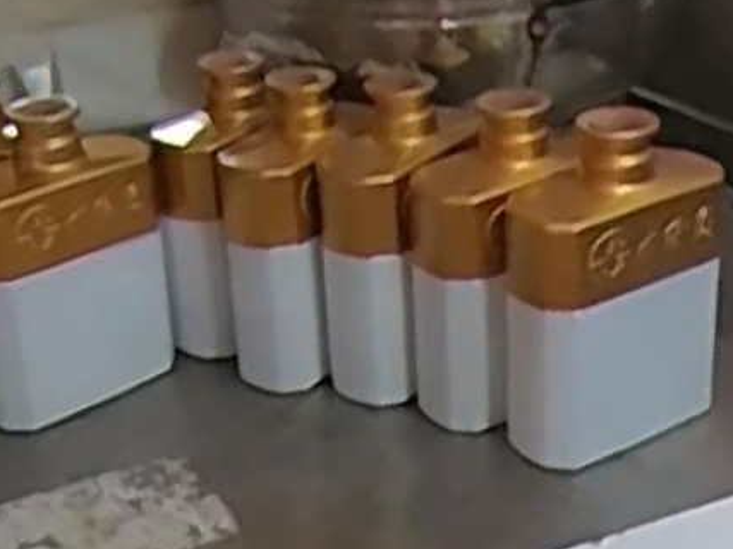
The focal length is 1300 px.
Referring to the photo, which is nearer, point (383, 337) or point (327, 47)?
point (383, 337)

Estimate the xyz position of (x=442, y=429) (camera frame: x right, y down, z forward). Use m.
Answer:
(0.039, 0.080, 0.673)

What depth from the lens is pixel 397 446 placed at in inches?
26.19

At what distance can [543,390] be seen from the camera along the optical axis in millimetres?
609

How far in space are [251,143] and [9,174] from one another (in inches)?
5.08

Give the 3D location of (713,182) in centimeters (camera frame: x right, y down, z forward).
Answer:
(16.0, -4.2, 60.1)

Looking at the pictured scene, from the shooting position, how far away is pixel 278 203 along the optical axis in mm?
660

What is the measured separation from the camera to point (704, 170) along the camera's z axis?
0.598 m

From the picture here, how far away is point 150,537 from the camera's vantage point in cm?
60.1

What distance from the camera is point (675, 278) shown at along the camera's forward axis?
609mm

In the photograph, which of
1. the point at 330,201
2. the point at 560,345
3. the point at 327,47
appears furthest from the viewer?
the point at 327,47

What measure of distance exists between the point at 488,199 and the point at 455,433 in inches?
4.88

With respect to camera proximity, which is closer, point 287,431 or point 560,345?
point 560,345

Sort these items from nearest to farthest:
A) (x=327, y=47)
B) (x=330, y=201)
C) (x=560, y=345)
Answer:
1. (x=560, y=345)
2. (x=330, y=201)
3. (x=327, y=47)

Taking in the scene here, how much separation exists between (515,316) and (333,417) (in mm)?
129

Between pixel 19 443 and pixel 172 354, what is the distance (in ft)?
0.331

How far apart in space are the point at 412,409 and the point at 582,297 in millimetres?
133

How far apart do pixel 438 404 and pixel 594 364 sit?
94 mm

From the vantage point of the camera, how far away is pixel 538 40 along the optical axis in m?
0.720

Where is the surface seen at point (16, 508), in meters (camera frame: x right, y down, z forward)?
(-0.171, 0.115, 0.631)

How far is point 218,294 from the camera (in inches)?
27.79

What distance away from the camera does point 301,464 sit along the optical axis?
2.131 ft

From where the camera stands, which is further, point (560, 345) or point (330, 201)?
point (330, 201)
